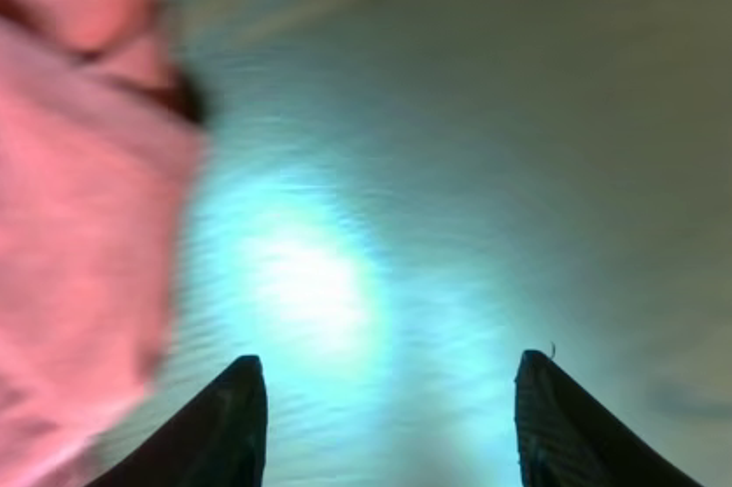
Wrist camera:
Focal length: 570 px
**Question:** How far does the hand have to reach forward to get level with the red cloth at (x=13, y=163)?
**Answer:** 8.8 cm

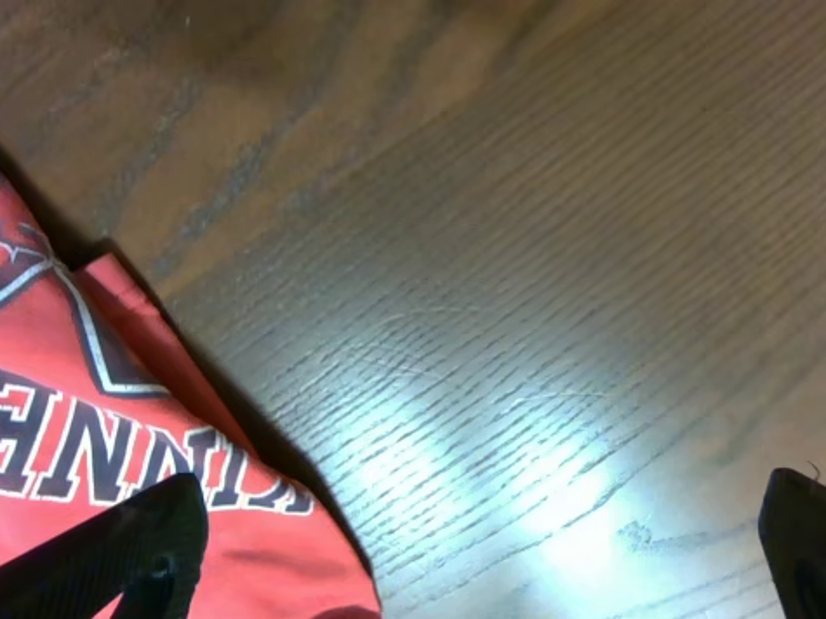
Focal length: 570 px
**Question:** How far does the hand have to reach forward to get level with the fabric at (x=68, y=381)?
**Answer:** 7.7 cm

